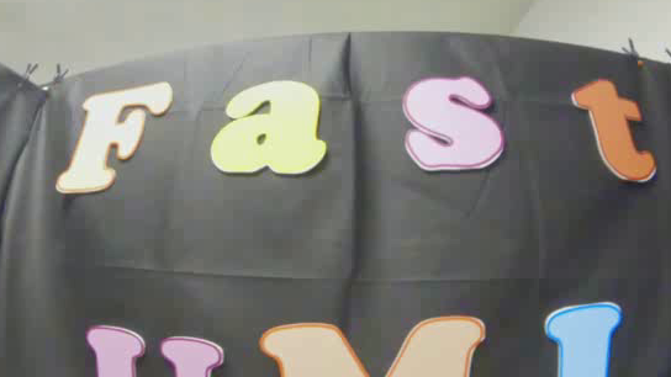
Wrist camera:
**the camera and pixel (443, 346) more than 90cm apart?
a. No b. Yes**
a.

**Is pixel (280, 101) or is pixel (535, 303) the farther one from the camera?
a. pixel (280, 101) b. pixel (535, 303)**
a.

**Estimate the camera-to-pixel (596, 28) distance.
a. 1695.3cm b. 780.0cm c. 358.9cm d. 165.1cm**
d.

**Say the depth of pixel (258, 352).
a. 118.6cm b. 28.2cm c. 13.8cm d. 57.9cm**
d.

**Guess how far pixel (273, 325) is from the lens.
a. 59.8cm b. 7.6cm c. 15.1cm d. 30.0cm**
a.

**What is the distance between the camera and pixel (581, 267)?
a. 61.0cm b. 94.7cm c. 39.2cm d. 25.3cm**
a.

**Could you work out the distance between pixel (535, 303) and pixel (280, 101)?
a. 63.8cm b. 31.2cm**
a.

